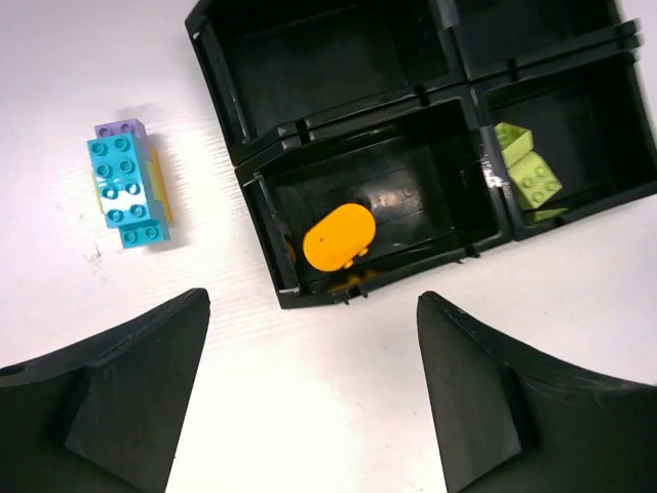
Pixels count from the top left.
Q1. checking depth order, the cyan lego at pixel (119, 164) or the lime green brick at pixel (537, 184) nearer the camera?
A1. the cyan lego

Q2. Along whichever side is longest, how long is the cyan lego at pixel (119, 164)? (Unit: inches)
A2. 2.4 in

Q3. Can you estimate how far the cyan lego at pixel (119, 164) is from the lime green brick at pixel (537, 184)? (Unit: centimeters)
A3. 33.7 cm

